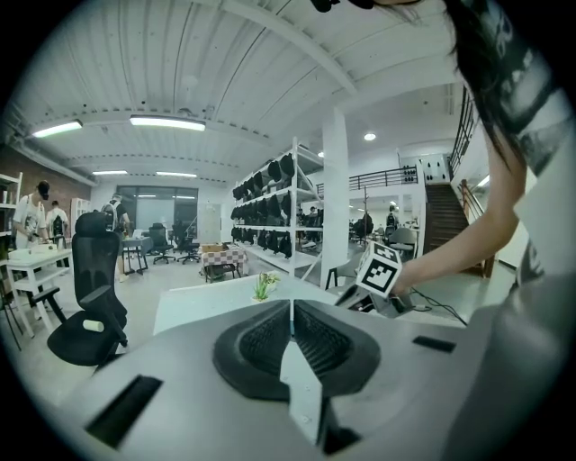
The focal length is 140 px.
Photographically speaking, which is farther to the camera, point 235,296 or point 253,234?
point 253,234

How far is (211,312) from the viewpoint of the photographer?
0.39 meters

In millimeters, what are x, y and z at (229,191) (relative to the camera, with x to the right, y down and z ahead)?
(-2377, -1633, 5179)

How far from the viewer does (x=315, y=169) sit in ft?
6.04

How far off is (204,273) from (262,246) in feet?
4.99

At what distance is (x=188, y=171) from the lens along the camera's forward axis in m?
3.95

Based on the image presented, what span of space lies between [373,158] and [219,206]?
25.917 feet

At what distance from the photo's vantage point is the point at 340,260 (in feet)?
5.13

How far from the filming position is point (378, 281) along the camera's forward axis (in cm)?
21.2

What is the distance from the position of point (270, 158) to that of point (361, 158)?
5.53m

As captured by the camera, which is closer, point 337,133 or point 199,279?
point 337,133

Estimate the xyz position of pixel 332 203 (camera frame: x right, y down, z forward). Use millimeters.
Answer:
(525, -334, 1546)

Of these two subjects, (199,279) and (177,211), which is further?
(177,211)

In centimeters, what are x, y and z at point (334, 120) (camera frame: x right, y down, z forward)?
(60.1, -144.9, 142.7)

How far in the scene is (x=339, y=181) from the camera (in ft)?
4.94

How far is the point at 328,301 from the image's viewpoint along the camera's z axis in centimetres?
50.2

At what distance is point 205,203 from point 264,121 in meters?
4.21

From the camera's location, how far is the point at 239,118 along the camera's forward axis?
1.94m

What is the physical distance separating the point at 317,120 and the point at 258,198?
5.768 ft

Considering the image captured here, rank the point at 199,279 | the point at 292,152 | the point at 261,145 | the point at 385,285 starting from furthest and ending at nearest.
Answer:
the point at 261,145 > the point at 199,279 > the point at 292,152 > the point at 385,285

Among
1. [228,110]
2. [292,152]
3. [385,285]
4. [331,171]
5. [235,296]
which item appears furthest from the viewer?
[228,110]

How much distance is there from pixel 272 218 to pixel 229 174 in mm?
3764

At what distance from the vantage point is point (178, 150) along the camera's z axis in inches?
105.24
